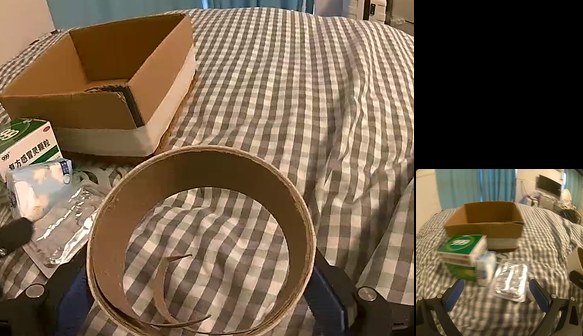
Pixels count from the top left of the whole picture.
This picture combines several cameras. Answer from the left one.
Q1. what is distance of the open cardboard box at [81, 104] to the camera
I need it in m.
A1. 0.237 m

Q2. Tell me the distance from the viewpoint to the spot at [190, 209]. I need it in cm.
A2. 25.0 cm

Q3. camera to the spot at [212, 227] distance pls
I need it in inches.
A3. 8.9 in

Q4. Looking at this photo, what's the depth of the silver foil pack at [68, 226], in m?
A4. 0.210 m

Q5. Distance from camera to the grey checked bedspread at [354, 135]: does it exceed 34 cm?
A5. no

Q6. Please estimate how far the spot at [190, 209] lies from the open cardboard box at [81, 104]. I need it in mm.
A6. 148 mm

